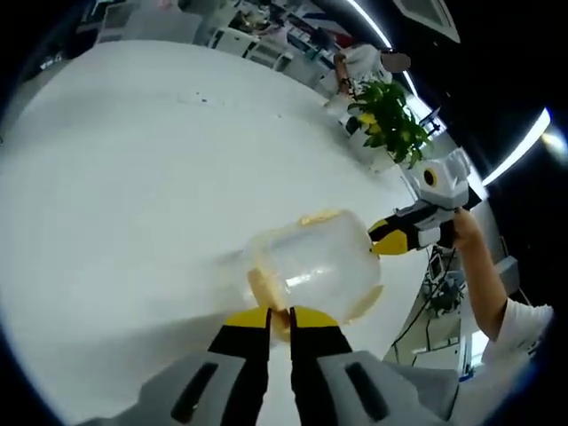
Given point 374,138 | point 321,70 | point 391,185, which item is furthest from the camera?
point 321,70

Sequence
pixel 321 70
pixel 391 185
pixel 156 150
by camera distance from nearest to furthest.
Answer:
pixel 156 150 → pixel 391 185 → pixel 321 70

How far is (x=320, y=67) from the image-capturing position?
213.9 centimetres

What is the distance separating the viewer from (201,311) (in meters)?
0.149

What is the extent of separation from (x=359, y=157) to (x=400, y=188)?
0.529 m

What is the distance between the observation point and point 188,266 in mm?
163

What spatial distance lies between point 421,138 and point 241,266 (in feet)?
2.124

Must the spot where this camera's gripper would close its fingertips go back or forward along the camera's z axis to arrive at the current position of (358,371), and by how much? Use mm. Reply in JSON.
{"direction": "back", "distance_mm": 79}

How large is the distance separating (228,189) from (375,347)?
358mm

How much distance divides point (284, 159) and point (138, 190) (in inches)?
10.23

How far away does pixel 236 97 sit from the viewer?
0.371 metres

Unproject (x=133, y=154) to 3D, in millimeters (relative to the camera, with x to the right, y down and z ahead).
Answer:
(-187, -83, 171)

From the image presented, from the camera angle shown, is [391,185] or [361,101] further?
[391,185]

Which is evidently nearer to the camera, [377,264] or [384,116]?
[377,264]

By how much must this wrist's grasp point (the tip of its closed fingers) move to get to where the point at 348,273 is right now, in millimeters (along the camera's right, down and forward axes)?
(77, 9, 68)

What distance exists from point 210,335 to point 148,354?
0.066m

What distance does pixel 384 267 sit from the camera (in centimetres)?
38.2

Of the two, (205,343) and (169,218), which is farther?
(169,218)

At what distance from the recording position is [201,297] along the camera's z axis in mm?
156

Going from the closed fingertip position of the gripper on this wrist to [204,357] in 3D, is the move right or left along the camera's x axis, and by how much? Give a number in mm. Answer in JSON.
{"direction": "left", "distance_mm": 26}

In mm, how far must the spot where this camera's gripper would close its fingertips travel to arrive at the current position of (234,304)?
73

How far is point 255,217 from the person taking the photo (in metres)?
0.240

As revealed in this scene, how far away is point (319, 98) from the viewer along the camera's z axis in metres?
0.909

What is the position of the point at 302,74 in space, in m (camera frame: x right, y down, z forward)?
(0.295, -2.061, 2.033)

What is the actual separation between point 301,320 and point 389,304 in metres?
0.352

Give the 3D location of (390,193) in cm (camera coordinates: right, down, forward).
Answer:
(48.6, -11.7, 72.3)

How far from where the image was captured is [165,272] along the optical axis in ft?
0.481
